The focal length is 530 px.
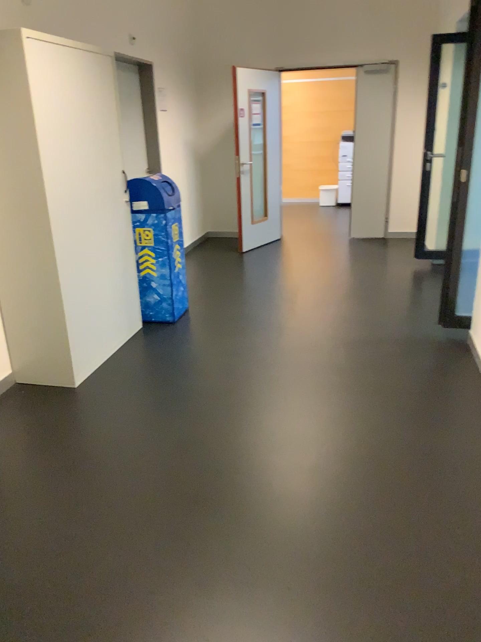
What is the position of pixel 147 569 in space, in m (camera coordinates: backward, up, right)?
(-1.82, -0.87, -0.31)

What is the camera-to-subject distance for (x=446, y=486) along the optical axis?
2.18m

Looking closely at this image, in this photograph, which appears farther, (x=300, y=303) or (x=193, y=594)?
(x=300, y=303)

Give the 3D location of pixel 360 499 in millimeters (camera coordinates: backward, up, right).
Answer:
(-2127, -742, 487)

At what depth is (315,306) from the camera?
14.2 feet

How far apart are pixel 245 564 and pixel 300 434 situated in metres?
0.85

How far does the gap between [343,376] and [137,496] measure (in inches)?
57.6

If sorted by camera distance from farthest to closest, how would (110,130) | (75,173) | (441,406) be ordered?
(110,130) → (75,173) → (441,406)

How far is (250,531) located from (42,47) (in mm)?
2438

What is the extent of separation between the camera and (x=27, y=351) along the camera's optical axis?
10.3ft

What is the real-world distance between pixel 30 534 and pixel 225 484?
777 millimetres

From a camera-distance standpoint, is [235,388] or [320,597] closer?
[320,597]

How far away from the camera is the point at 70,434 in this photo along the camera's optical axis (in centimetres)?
265

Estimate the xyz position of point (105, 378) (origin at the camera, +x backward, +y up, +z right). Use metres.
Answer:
(-3.23, -0.39, -0.82)

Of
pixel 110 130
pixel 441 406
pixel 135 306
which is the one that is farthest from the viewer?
pixel 135 306

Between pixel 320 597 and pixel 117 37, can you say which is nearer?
pixel 320 597

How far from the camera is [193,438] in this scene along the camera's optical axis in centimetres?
257

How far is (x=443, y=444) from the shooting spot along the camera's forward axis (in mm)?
2455

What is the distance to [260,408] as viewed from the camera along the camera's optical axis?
2.82m

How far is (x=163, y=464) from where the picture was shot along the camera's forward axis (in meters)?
2.39

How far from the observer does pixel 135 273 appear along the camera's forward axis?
157 inches

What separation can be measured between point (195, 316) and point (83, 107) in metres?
1.77

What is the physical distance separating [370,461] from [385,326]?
1.66 metres
